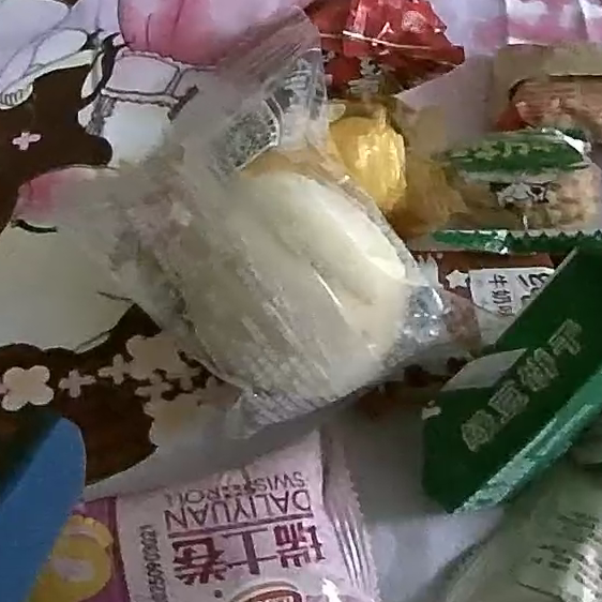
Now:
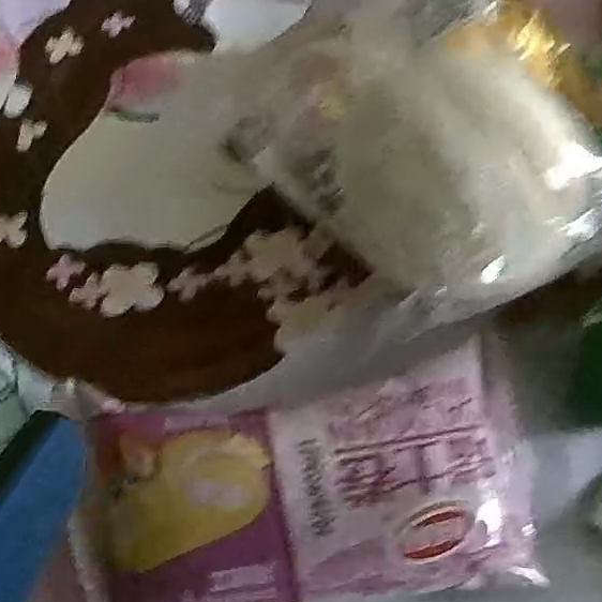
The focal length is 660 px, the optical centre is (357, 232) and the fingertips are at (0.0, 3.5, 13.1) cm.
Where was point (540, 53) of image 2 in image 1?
[385, 156]
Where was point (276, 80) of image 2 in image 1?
[141, 199]
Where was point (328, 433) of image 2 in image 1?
[165, 519]
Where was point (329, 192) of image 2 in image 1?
[175, 304]
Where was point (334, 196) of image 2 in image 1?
[179, 308]
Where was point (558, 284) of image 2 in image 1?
[398, 380]
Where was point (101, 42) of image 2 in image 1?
[11, 157]
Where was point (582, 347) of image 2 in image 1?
[425, 438]
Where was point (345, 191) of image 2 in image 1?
[186, 304]
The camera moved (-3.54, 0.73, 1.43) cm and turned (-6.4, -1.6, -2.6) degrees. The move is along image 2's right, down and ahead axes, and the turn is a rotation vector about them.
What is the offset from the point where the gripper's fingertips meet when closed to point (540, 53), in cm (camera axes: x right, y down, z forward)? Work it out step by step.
Match in image 1: (385, 156)
Lens distortion: too large to triangulate
Depth by eye ≈ 19.0 cm
Right of the camera ≈ 5.6 cm
Down from the camera ≈ -5.5 cm
From the fingertips = (right, down, depth) − fingertips = (5.6, -5.5, 19.0) − (0.0, 3.5, 13.1) = (5.6, -9.0, 5.9) cm
Between the fingers? no
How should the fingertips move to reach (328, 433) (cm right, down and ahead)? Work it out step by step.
Match in image 1: (165, 519)
Lens distortion: too large to triangulate
Depth by eye ≈ 12.6 cm
Right of the camera ≈ -0.6 cm
Down from the camera ≈ 4.0 cm
From the fingertips = (right, down, depth) − fingertips = (-0.6, 4.0, 12.6) − (0.0, 3.5, 13.1) = (-0.6, 0.5, -0.5) cm
Between the fingers? yes
